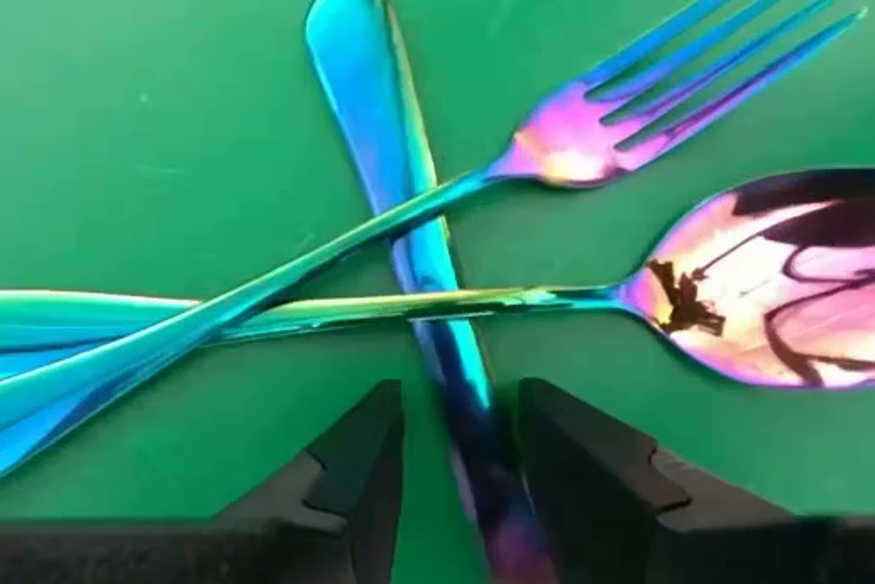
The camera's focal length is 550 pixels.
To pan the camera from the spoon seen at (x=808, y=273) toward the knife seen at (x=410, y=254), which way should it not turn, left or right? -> Right
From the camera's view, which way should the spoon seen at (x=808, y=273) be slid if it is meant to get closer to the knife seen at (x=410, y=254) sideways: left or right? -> Left
